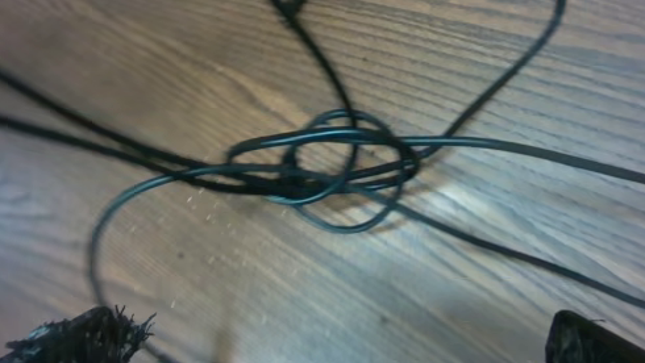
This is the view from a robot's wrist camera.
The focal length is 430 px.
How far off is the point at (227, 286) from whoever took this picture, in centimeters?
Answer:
about 28.6 cm
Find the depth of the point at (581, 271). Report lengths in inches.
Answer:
about 8.7 in
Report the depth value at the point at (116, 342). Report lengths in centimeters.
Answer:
about 9.2 cm
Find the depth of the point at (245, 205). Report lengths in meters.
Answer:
about 0.289 m
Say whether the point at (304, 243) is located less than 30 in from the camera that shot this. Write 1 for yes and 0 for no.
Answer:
1
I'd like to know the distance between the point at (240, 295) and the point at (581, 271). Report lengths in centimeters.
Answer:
about 20.2 cm
